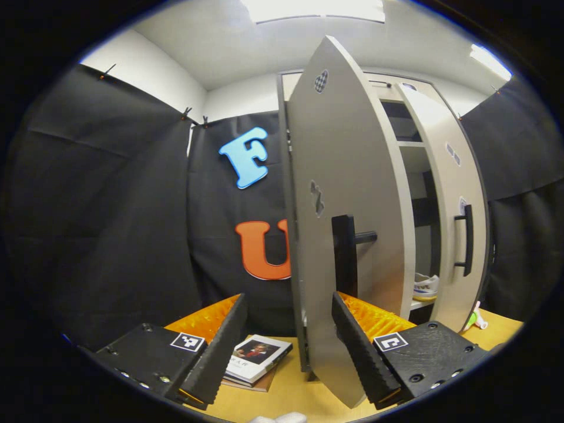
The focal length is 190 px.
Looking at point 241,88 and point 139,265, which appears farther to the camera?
point 241,88

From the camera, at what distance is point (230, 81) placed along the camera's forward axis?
1.249m

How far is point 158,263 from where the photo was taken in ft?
1.994

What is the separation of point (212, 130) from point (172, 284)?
900 mm

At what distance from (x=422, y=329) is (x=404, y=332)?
10 mm

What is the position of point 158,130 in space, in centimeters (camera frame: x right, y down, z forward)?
(-56.3, -41.5, 64.0)

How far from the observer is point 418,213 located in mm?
548

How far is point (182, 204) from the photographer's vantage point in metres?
0.788

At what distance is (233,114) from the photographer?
1.166m

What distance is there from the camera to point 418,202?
21.71 inches

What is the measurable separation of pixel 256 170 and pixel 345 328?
892 mm

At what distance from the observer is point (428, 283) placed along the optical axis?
11.59 inches

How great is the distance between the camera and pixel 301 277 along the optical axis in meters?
0.348

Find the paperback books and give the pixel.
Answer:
(255, 361)

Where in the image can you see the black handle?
(345, 252)

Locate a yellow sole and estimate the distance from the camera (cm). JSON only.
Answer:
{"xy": [425, 298], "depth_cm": 29.0}

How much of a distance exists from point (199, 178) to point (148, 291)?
638mm

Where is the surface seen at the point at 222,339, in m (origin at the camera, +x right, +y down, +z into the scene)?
(-0.033, 0.077, 0.075)

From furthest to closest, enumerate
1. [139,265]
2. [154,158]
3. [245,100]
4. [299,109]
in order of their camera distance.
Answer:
[245,100], [154,158], [139,265], [299,109]

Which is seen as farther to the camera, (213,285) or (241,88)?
(241,88)
